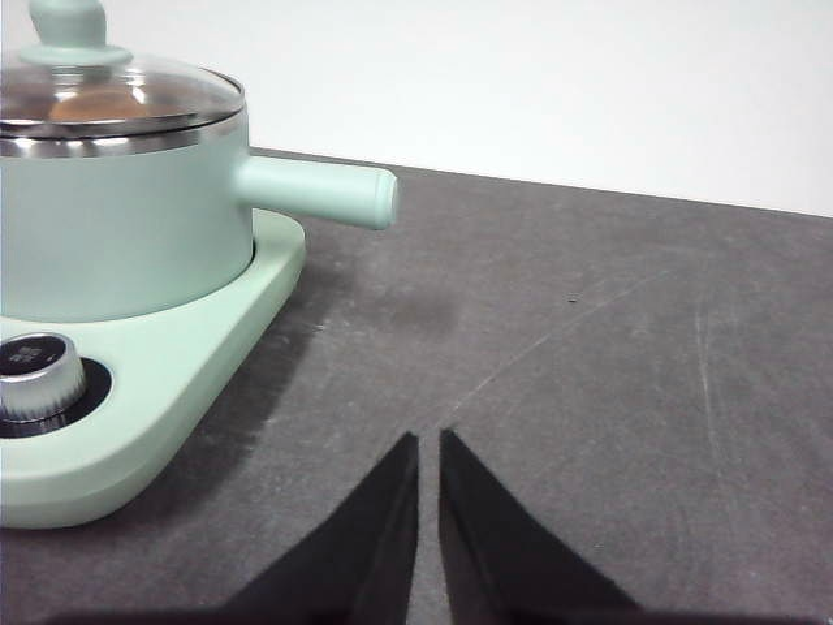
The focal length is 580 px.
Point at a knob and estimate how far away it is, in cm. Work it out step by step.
Pixel: (42, 370)
Opposite edges: (42, 333), (42, 418)
Size in pixels = 418 − 333 = 85 px
Real size ≈ 3.5 cm
Distance = focal length × real size / size in pixels = 580 × 3.5 / 85 = 23.9 cm
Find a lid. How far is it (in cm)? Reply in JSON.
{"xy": [73, 85], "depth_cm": 25.5}
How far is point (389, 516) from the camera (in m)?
0.09
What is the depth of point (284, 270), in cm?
35.0
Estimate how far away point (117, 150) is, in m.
0.25
